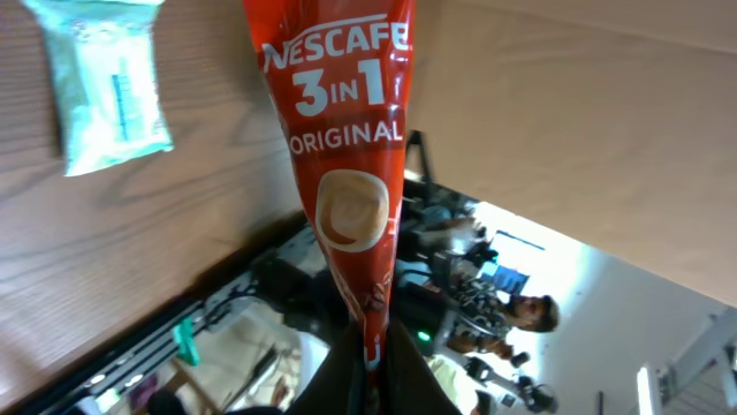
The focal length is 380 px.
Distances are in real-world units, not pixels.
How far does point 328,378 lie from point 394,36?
0.063 m

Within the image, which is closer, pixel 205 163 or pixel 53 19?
pixel 53 19

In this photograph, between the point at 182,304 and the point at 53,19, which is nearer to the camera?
the point at 53,19

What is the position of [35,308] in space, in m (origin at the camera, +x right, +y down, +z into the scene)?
(-0.278, 0.083, 0.306)

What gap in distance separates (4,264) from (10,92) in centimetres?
12.7

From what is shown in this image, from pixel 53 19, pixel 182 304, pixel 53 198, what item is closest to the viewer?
pixel 53 19

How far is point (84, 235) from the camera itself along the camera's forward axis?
318 millimetres

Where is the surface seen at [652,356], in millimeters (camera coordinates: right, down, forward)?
(2502, 1322, 3291)

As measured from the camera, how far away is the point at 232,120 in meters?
0.416

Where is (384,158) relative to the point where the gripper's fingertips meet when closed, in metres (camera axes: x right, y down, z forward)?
(0.003, -0.043, -0.027)

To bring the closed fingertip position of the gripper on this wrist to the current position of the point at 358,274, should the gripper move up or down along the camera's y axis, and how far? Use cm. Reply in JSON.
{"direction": "up", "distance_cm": 2.1}

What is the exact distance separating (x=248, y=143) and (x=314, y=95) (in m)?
0.410

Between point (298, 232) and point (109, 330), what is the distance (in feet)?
0.944

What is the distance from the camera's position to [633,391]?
136.26 inches

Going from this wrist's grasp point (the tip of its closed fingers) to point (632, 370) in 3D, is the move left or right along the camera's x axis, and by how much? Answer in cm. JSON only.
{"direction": "right", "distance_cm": 241.0}

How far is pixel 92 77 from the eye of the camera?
0.252m

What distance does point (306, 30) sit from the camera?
7.0 cm

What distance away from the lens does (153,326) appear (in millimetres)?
426

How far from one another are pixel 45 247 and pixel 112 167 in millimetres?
79

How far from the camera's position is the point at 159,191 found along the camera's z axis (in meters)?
0.369

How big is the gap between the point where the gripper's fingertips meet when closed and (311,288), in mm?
390

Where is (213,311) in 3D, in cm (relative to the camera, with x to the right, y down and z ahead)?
(-21.1, 13.9, 49.9)

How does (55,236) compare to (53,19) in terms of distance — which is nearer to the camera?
(53,19)

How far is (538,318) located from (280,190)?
8.488 ft

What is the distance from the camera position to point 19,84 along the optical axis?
242 millimetres

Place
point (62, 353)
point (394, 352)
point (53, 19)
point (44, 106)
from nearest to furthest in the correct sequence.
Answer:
point (394, 352), point (53, 19), point (44, 106), point (62, 353)

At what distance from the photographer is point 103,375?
1.264 ft
